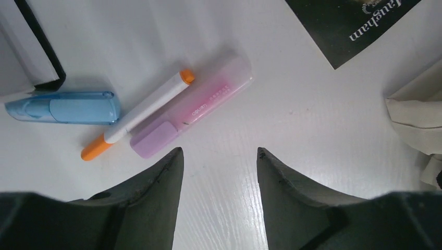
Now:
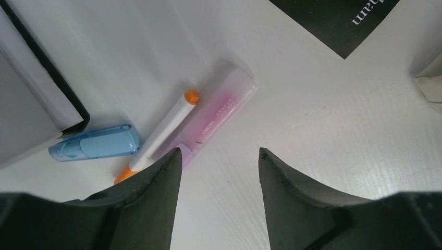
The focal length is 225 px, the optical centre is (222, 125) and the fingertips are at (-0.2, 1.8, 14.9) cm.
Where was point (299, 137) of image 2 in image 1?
[279, 133]
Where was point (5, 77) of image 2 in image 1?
out of view
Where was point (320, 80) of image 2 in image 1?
[310, 84]
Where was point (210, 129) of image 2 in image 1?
[200, 112]
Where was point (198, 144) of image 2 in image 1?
[185, 124]
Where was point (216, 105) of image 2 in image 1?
[211, 90]
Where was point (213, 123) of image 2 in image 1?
[205, 107]
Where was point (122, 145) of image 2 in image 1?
[100, 113]
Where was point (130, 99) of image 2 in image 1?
[118, 66]
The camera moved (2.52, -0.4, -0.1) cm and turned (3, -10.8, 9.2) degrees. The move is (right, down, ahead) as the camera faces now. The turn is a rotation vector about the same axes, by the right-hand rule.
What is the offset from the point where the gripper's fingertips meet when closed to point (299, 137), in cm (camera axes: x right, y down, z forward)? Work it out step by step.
Match in image 1: (279, 133)
Lens distortion: small
Without the rotation = (279, 133) rotated by (-3, 10.8, -9.2) degrees = (329, 132)
Parallax in x = 329 - 299 = 30 px
Pixels from centre = 329 - 222 = 107 px
Depth = (focal length * move right - pixels from centre * move ahead) / parallax = (225 * 2.52 - 107 * (-0.1)) / 30 = (567 - (-10.7)) / 30 = 577.7 / 30 = 19.3 cm
Right of the camera = (x - centre x) * depth / focal length = (299 - 222) * 19.3 / 225 = 6.6 cm
Down from the camera = (y - centre y) * depth / focal length = (137 - 125) * 19.3 / 225 = 1.0 cm
From the fingertips = (right, down, depth) - fingertips = (6.6, 1.0, 19.3) - (-0.2, 1.8, 14.9) = (6.8, -0.8, 4.4) cm
Would closing now pinch that exact spot? no
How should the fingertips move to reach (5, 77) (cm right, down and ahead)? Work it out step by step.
Match in image 1: out of view, so can't triangulate
Estimated depth ≈ 15.6 cm
Right of the camera ≈ -15.2 cm
Down from the camera ≈ -3.4 cm
From the fingertips = (right, down, depth) - fingertips = (-15.2, -3.4, 15.6) - (-0.2, 1.8, 14.9) = (-15.0, -5.2, 0.7) cm
Would closing now pinch that exact spot? no
